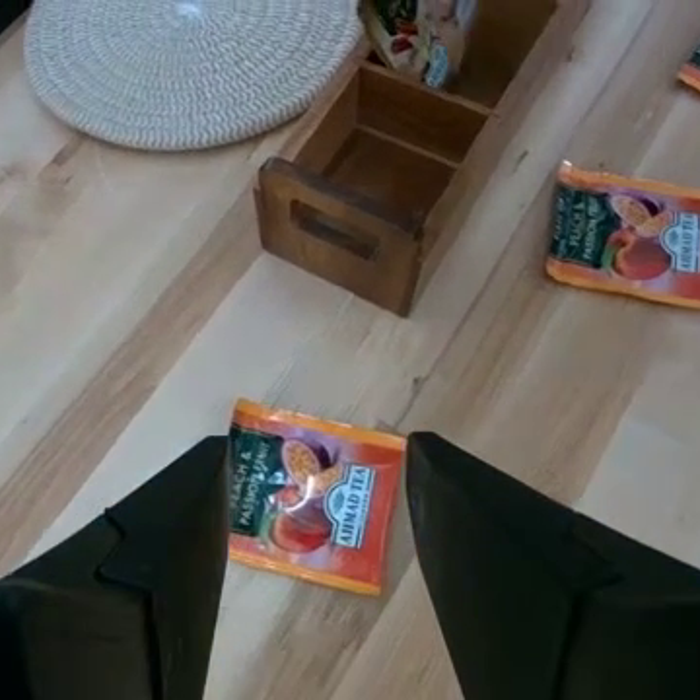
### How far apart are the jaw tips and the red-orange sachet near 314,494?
~15.0 cm

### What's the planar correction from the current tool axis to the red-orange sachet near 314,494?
right: 1.0 cm / down: 8.4 cm

